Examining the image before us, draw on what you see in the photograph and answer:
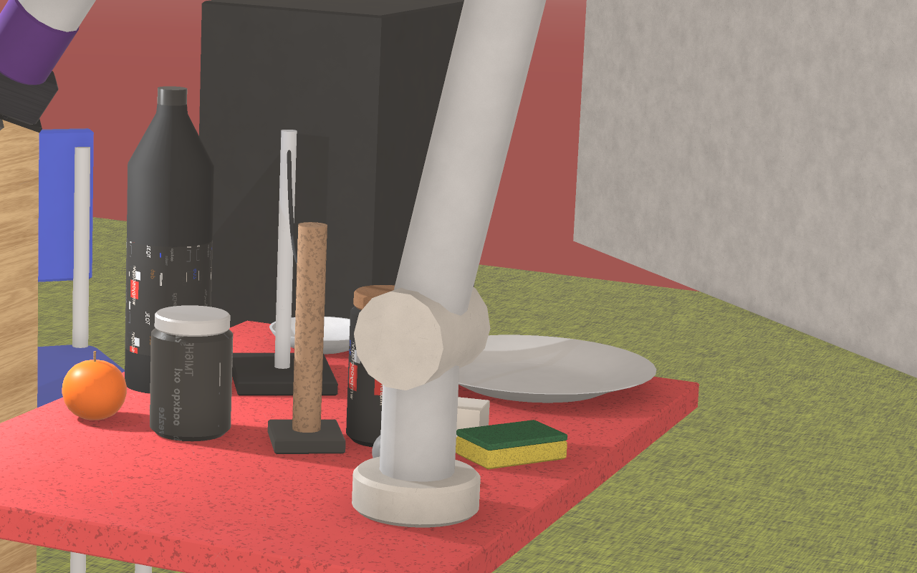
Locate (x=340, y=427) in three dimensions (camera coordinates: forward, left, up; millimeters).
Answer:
(2268, 116, -140)

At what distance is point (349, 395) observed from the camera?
2.21 meters

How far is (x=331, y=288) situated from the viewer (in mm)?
3868

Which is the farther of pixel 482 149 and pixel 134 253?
pixel 134 253

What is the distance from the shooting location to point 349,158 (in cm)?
381.3

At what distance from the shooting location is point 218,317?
7.192 ft

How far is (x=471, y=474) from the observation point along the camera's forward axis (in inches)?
79.13

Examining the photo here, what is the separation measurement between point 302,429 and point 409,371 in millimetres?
274

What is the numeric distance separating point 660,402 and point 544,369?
15.9cm

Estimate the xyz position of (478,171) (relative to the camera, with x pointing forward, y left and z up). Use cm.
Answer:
(191.4, -1.7, 9.6)

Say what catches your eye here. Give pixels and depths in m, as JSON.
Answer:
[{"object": "jar", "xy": [190, 373], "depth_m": 2.178}, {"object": "plate", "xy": [552, 369], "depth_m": 2.525}]

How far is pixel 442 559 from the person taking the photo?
189.2 cm

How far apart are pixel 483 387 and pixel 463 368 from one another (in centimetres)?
7.3

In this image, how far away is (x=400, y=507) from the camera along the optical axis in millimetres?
1964

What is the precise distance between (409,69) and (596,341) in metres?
2.56

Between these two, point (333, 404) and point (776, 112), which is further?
point (776, 112)

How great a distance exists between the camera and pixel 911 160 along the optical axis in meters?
6.06

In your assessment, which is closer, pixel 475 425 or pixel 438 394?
pixel 438 394
